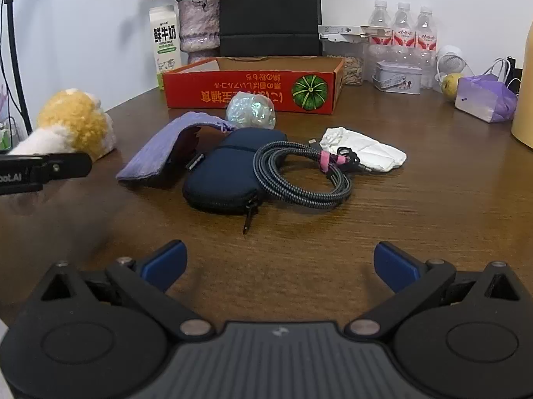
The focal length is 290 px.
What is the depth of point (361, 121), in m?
0.432
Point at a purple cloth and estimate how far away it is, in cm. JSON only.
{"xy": [164, 148], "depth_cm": 26.5}
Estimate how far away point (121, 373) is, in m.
0.037
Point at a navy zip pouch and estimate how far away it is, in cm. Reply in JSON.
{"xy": [230, 171], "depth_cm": 24.7}
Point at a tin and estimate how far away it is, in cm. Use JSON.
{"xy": [397, 78], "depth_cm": 59.4}
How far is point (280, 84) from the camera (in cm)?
45.0
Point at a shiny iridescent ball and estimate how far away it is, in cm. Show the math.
Position in the image: (252, 113)
Edge pixels: (226, 109), (274, 111)
Size in the image = sqrt((274 - 226)^2 + (111 - 109)^2) = 48 px
Real size: about 6.0 cm
Depth = focal length * real size / size in the image = 290 * 6.0 / 48 = 36.2 cm
